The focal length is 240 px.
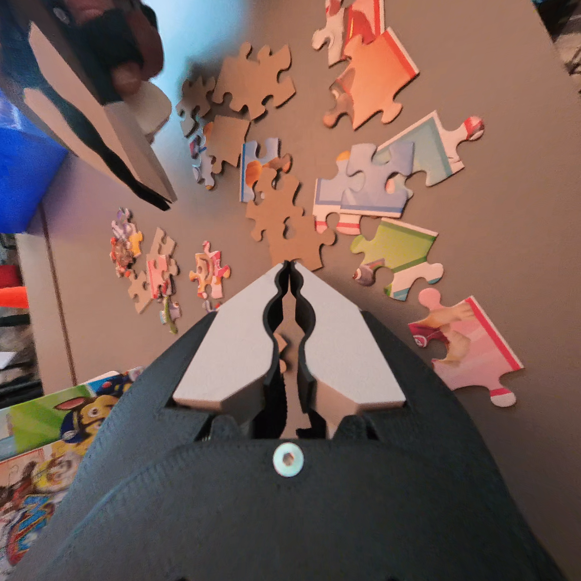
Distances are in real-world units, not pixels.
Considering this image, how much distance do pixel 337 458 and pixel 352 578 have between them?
16mm

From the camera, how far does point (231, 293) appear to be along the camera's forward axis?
0.207 meters

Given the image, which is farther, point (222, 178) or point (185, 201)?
point (185, 201)

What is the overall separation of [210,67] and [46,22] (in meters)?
0.111

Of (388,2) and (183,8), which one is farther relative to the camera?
(183,8)

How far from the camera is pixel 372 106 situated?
139 mm

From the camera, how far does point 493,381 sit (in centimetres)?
11.9

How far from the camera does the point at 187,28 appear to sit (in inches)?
8.45

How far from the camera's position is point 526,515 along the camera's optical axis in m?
0.116

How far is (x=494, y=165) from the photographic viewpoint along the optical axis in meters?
0.114

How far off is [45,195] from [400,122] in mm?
563

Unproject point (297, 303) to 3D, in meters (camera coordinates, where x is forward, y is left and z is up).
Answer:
(0.105, -0.003, -0.006)

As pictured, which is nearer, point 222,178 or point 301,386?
point 301,386

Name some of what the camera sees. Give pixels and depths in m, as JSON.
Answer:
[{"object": "picture box", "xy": [47, 424], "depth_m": 0.206}]

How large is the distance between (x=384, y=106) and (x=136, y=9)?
17.8 cm

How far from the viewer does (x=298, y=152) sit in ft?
0.546

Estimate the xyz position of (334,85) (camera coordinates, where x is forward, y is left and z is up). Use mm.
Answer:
(148, -27, 124)

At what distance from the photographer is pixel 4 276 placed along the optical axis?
9.649 ft
